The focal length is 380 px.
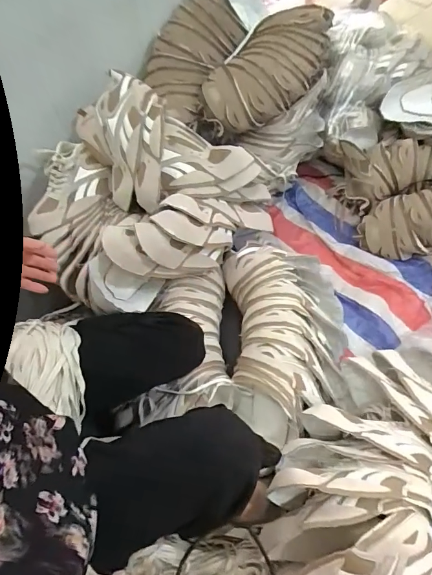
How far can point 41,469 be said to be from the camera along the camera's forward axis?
1.077 ft

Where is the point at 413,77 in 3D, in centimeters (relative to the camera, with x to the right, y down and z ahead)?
(50.0, -53.3, 95.2)

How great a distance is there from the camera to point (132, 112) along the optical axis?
709 mm

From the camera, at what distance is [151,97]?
70.1 cm

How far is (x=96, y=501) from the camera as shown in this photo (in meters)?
0.369

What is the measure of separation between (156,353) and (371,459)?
377mm

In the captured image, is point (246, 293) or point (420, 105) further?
point (420, 105)

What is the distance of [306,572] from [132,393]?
14.03 inches

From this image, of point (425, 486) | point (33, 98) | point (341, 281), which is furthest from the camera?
point (33, 98)

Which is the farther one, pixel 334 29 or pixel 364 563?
pixel 334 29

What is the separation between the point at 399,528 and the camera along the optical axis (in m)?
0.511

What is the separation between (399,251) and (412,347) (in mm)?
247

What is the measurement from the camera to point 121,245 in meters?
0.671

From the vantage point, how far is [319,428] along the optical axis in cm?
67.3

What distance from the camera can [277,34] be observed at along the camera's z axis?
2.742 feet

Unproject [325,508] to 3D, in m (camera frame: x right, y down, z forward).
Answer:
(0.161, 0.325, 0.553)

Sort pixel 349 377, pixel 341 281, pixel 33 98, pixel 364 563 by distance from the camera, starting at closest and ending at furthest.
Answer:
pixel 364 563 → pixel 349 377 → pixel 341 281 → pixel 33 98

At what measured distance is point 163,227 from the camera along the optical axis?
2.201 ft

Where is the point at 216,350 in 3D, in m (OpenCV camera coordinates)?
(0.002, 0.124, 0.739)

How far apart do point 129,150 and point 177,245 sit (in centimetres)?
21.4

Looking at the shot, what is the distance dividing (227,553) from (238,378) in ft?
0.943

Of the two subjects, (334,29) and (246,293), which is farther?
(334,29)

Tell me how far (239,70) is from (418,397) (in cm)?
74.4
